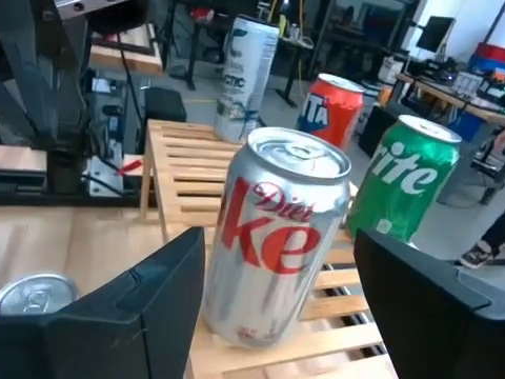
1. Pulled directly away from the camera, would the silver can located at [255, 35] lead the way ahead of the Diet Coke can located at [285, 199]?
Yes.
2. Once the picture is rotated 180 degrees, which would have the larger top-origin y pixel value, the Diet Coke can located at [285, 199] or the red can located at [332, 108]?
The red can.
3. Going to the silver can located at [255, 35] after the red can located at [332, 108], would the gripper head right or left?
Left.
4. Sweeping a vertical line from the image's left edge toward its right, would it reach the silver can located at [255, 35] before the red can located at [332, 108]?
Yes.
